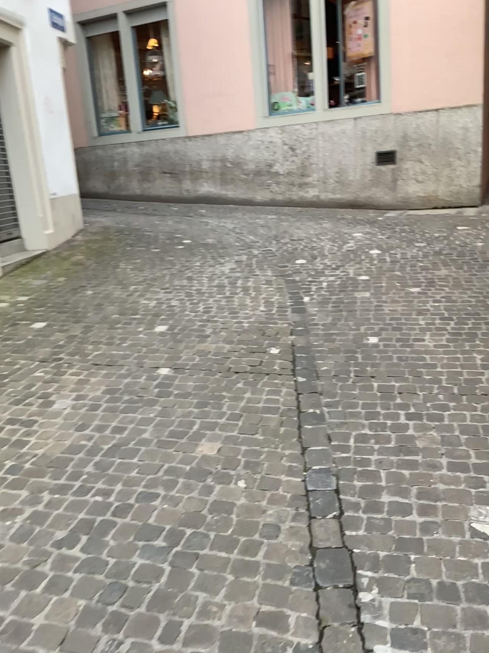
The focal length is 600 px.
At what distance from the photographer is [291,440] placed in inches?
113

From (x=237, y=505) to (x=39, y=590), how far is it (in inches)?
30.6

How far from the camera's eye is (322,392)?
10.9ft

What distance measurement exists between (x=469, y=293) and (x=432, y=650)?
129 inches

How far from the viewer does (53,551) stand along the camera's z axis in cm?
221

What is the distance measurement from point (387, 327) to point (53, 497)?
2474 millimetres

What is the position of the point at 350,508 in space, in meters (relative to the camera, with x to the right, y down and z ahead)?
(0.41, 0.71, 2.36)

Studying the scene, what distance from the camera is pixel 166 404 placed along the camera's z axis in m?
3.29

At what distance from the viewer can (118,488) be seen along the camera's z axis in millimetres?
2562

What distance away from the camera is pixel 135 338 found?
169 inches

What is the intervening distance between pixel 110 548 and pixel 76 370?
1794 mm

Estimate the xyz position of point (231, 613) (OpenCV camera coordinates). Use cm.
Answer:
(-4, 90, 190)

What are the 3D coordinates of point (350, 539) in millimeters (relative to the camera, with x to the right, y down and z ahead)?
(384, 772, 2189)

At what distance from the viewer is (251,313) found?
4.65m

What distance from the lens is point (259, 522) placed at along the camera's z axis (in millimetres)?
2310

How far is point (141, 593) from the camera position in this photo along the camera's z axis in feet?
6.55

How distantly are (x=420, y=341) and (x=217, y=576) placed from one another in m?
2.27

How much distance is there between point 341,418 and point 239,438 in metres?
0.53
